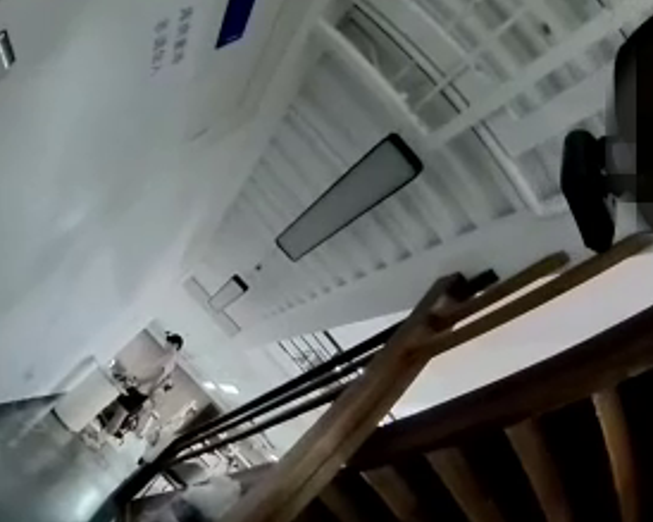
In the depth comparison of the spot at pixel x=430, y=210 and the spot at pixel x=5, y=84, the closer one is the spot at pixel x=5, y=84.
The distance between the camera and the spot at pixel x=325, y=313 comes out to 3.28 m.
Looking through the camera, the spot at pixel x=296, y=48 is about 1.58 m away.
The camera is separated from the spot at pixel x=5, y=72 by 0.48 m.
